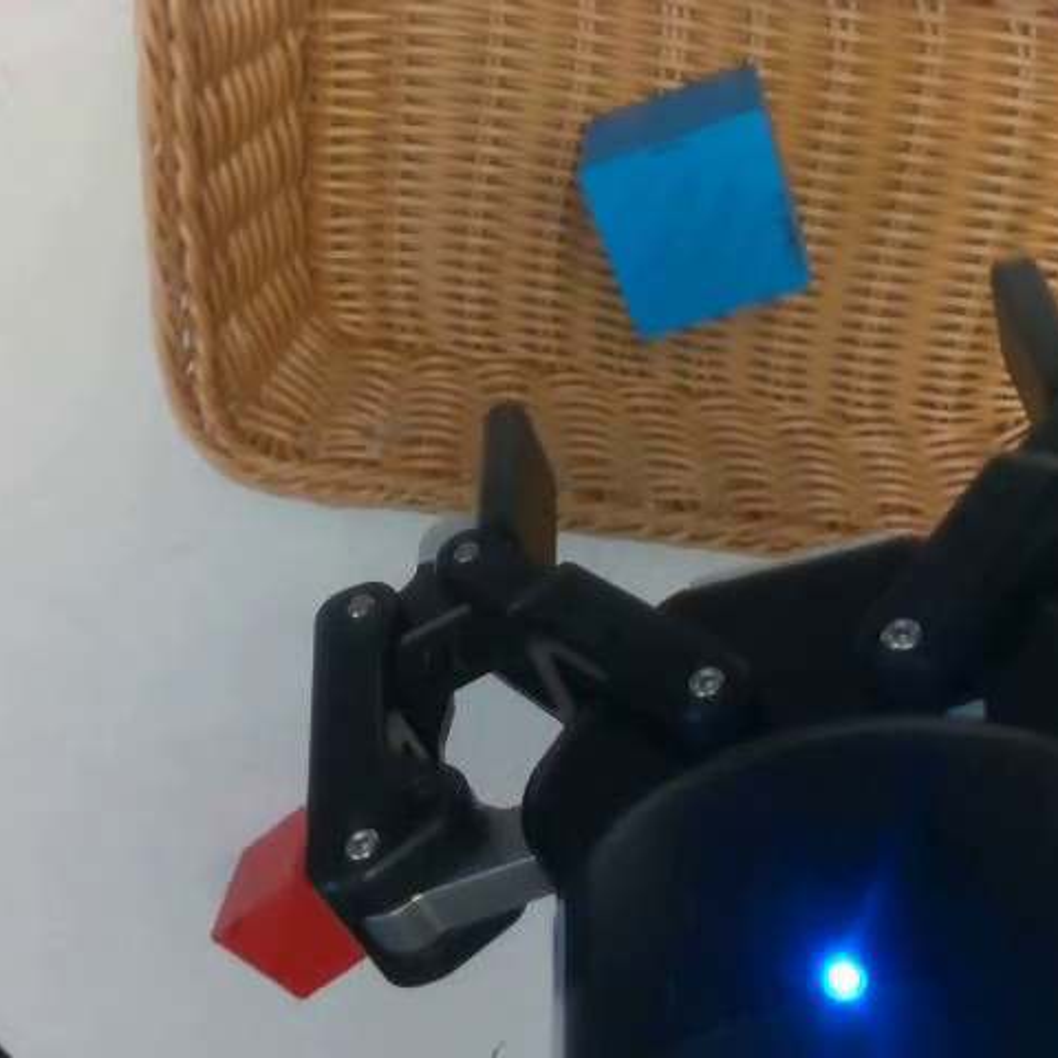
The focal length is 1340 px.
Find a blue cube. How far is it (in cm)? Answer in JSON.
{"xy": [686, 188], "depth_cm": 34.5}
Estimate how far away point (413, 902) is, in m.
0.153
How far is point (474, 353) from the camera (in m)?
0.437
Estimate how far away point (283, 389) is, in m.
0.413
